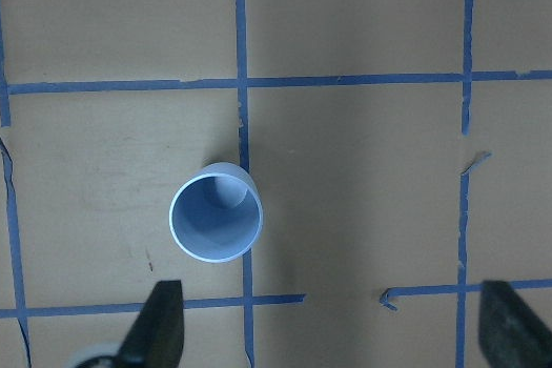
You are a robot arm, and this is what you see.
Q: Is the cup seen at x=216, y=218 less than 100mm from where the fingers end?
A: No
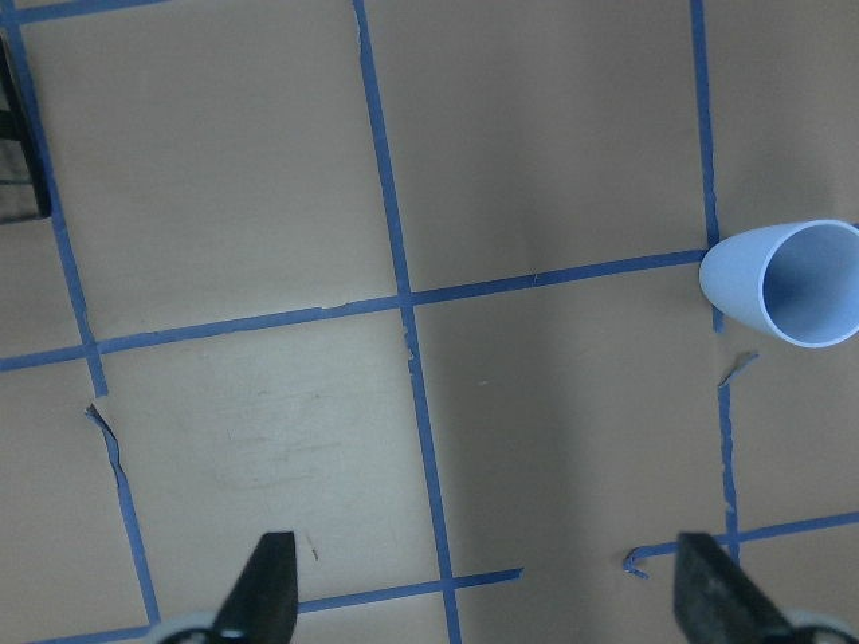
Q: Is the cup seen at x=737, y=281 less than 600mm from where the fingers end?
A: Yes
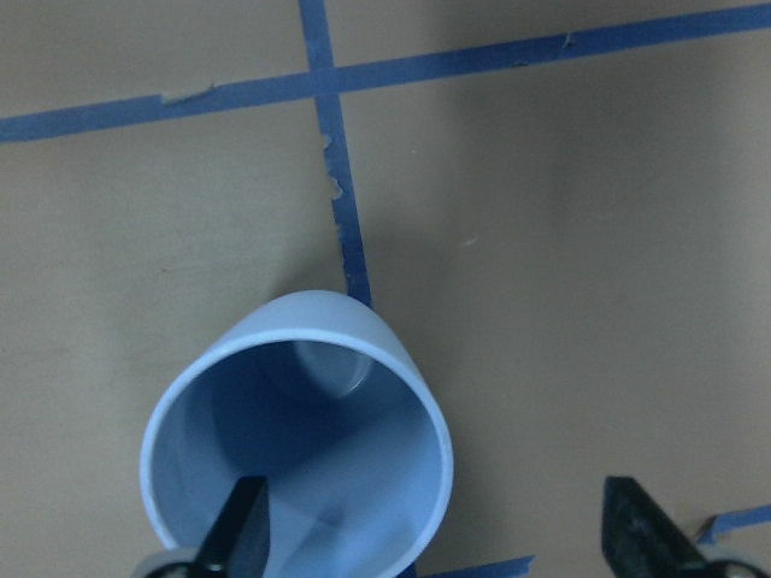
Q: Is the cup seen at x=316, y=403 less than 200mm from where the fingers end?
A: Yes
